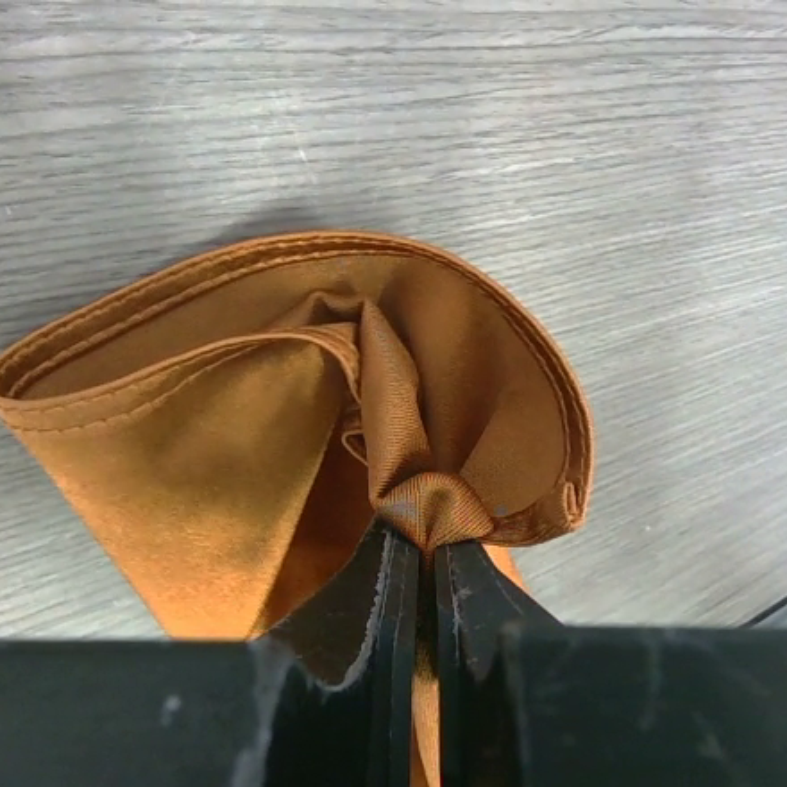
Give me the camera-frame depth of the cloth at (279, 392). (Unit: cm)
13.5 cm
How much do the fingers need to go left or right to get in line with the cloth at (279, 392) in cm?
left: 2.7 cm
